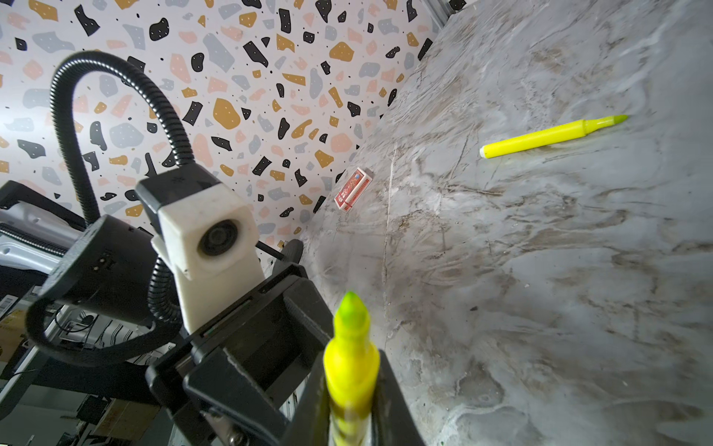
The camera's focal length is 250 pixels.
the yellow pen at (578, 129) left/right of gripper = right
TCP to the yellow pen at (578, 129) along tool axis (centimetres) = 18
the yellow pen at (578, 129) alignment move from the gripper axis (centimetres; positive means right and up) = 21, 5
